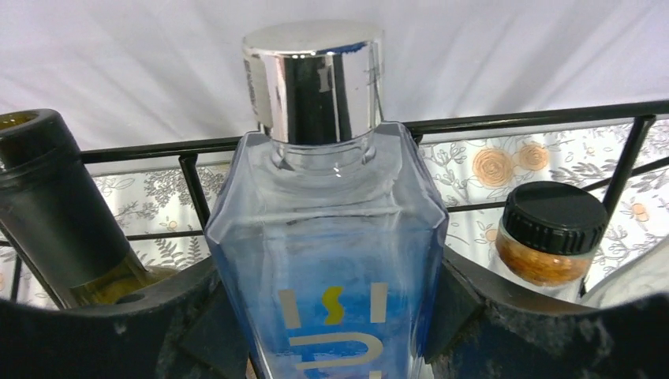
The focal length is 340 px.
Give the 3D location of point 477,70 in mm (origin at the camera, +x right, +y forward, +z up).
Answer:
(108, 261, 94)

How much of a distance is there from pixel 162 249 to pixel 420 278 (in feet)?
0.992

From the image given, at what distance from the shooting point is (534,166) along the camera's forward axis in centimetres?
32.8

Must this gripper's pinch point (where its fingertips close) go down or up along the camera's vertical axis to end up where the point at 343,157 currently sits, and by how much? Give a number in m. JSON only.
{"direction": "up", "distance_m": 0.027}

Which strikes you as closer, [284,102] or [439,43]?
[284,102]

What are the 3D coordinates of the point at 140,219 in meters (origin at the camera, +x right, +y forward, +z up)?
(-0.193, 0.332, -0.026)

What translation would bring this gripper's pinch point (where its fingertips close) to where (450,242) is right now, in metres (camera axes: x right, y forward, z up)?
(0.106, 0.167, -0.027)

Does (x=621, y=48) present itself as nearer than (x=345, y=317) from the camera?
No

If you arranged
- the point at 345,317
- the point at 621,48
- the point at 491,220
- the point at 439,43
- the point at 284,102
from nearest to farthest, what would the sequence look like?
the point at 284,102, the point at 345,317, the point at 439,43, the point at 621,48, the point at 491,220

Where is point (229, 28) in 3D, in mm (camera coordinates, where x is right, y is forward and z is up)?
(-62, 193, 94)

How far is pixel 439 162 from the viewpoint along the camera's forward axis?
0.333m

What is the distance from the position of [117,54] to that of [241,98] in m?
0.087

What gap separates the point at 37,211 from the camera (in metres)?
0.108

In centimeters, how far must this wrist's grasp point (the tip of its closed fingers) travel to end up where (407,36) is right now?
14.1

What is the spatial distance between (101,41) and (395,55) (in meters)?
0.179

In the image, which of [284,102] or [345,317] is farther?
[345,317]

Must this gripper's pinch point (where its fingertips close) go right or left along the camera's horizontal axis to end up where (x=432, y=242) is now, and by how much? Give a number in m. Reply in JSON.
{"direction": "right", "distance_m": 0.025}

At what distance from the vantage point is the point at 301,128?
78 millimetres

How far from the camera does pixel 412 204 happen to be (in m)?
0.082

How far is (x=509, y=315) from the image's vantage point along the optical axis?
0.061m

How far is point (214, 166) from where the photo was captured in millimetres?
342

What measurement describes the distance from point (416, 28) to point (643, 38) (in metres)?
0.171

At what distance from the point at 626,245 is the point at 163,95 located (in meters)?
0.417

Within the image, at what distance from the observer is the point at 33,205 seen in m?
0.106

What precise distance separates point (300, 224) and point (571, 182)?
0.336m

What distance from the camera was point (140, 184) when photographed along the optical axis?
13.40 inches

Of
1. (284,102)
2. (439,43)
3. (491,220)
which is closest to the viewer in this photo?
(284,102)
